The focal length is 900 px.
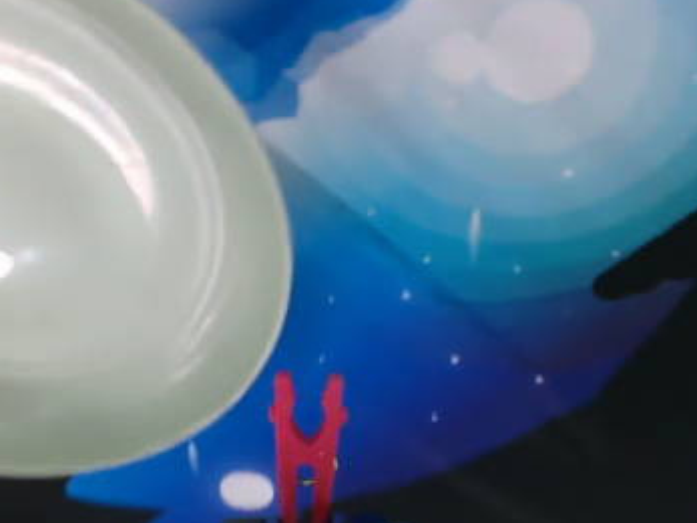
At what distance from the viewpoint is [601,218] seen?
0.287 meters

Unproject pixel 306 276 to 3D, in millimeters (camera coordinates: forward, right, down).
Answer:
(302, -14, 5)

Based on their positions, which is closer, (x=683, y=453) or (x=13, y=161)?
(x=13, y=161)

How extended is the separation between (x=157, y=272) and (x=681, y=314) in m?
0.176

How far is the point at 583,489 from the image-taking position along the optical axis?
0.364 m

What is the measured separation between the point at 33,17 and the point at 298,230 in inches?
3.93

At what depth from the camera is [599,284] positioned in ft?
0.992

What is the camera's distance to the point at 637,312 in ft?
1.017

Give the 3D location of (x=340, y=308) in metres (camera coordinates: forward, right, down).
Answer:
(0.311, -0.003, 0.016)

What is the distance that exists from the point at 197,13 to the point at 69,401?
15.2 cm

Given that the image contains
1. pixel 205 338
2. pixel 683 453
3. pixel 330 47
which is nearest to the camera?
pixel 330 47

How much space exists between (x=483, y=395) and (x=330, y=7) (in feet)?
0.512

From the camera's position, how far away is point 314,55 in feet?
0.838

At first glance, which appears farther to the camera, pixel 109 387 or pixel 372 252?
pixel 109 387

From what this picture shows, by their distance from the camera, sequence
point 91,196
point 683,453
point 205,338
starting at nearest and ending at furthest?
point 91,196
point 205,338
point 683,453

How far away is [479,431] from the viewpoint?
1.136 feet

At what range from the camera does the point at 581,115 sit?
26.6cm

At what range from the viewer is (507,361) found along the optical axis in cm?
32.3

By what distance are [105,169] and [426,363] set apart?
5.15 inches

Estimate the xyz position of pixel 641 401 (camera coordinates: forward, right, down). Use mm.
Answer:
(335, 107, 51)

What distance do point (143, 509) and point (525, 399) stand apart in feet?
0.549

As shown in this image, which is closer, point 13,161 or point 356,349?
point 13,161

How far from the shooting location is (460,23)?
25.0 cm
